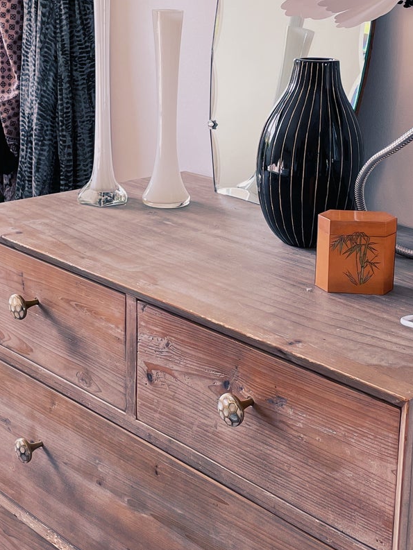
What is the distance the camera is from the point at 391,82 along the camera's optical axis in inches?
54.0

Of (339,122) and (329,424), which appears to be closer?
(329,424)

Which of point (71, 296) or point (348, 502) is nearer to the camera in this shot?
point (348, 502)

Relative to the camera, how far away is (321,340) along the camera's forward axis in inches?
38.3

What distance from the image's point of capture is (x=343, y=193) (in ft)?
4.00

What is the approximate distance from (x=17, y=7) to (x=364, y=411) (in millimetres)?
1322

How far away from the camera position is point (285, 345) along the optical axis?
37.8 inches

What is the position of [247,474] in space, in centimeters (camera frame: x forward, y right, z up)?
(107, 5, -22)

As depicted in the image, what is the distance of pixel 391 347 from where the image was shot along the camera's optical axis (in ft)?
3.13

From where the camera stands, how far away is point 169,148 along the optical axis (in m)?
1.44

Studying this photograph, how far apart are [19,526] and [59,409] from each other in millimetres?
263

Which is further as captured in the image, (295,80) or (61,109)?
(61,109)

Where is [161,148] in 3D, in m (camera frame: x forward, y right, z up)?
(1.45, -0.07, 0.19)

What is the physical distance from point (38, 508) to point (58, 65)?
84 centimetres

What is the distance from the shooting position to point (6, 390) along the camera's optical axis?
4.77 ft

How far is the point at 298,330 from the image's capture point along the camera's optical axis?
1.00m

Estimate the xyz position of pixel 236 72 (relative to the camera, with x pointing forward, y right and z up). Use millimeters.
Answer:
(1522, 48, 325)

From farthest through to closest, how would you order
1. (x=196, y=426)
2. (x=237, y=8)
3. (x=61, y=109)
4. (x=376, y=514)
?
1. (x=61, y=109)
2. (x=237, y=8)
3. (x=196, y=426)
4. (x=376, y=514)

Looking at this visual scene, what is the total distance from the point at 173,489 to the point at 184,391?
13 centimetres

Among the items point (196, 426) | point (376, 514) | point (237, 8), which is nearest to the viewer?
point (376, 514)

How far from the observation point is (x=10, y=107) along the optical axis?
198 cm

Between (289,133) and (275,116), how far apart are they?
43mm

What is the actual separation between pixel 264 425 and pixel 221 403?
0.17 feet
